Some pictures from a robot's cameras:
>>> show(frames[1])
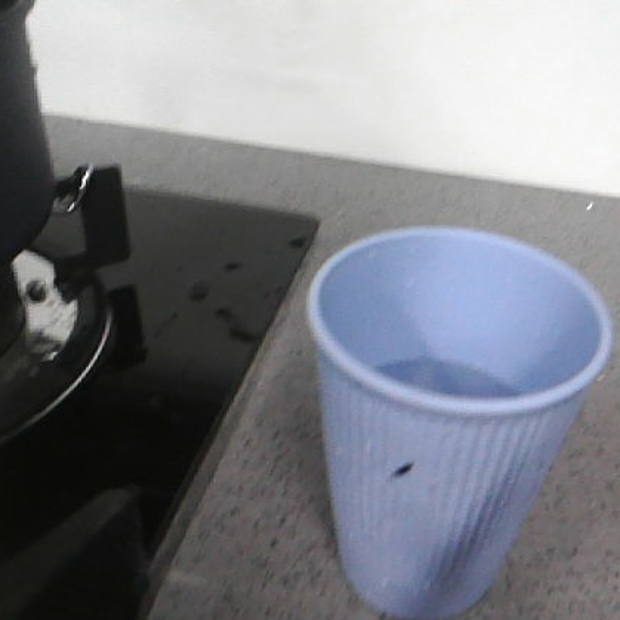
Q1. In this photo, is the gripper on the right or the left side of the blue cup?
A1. left

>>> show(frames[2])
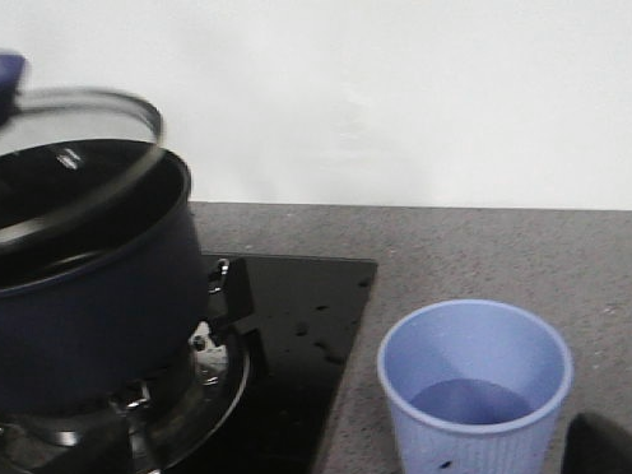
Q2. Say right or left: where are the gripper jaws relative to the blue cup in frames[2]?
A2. left

